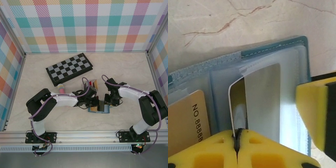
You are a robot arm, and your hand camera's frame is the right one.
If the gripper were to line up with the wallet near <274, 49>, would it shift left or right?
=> I'm going with right.
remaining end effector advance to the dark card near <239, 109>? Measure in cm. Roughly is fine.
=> I'd say 2 cm.
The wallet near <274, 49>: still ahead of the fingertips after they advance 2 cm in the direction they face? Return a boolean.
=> True
